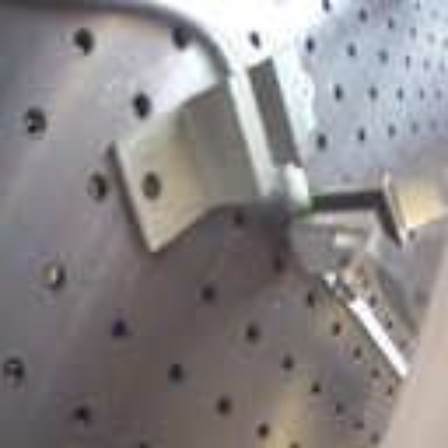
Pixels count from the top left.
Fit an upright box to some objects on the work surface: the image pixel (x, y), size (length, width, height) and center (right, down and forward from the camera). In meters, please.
metal angle bracket: [232, 141]; [0.084, 0.038, 0.028]; [0.010, -0.020, 0.120] m

